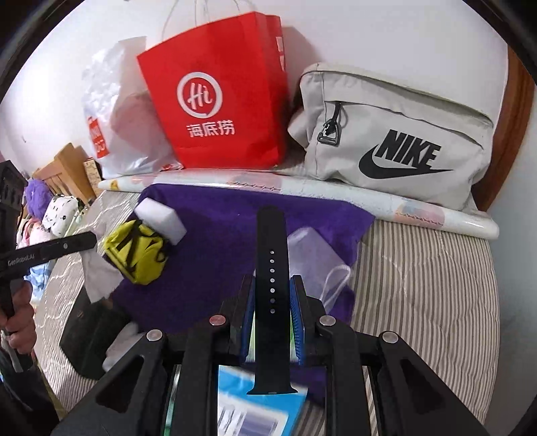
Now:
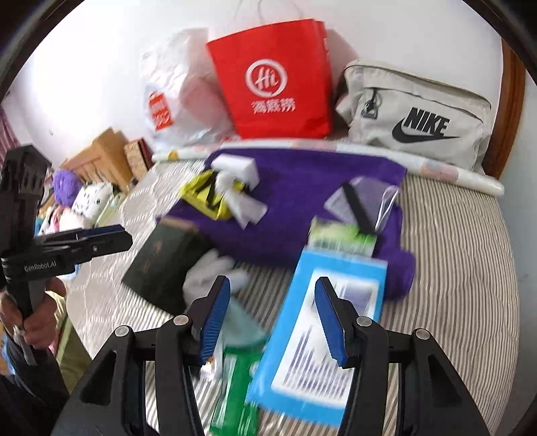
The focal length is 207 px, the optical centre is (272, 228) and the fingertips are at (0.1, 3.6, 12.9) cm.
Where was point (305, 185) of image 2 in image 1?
[241, 237]
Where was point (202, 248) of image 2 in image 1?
[120, 320]
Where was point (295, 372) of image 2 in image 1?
out of view
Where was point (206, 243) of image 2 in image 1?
[123, 316]
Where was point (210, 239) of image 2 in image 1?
[127, 312]
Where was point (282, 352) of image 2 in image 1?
out of view
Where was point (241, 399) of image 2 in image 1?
out of view
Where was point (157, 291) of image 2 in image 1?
[83, 364]
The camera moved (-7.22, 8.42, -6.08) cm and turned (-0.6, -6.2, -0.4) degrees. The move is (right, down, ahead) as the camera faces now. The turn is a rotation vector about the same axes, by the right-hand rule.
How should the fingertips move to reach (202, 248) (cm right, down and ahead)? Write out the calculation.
Match in image 1: (120, 320)
Lens distortion: too large to triangulate
Depth by eye ≈ 26.6 cm
Right of the camera ≈ -9.5 cm
Down from the camera ≈ 2.7 cm
From the fingertips = (right, down, depth) - fingertips = (-9.5, 2.7, 26.6) - (0.1, 3.6, 12.9) = (-9.6, -0.9, 13.7) cm
Between the fingers? no
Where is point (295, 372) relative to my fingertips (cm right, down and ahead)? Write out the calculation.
Match in image 1: out of view, so can't triangulate
Depth by eye ≈ 13.4 cm
Right of the camera ≈ 1.8 cm
Down from the camera ≈ 11.4 cm
From the fingertips = (right, down, depth) - fingertips = (1.8, 11.4, 13.4) - (0.1, 3.6, 12.9) = (1.7, 7.8, 0.5) cm
Between the fingers? no
